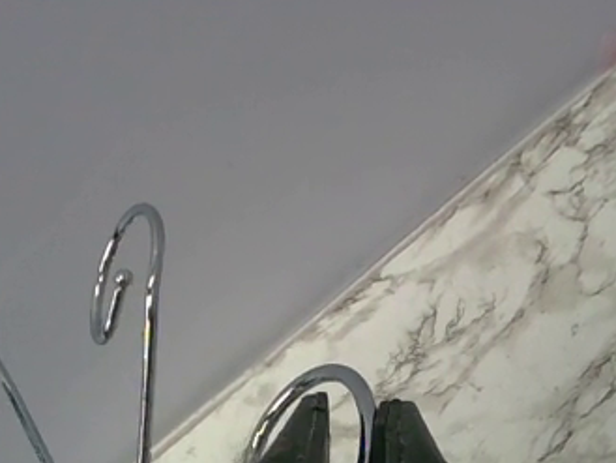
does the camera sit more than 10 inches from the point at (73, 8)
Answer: yes
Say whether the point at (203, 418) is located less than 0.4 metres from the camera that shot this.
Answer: no
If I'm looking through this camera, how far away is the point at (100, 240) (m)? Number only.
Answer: 0.595
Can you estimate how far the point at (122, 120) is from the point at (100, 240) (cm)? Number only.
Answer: 11.1
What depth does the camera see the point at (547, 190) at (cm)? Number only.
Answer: 55.9
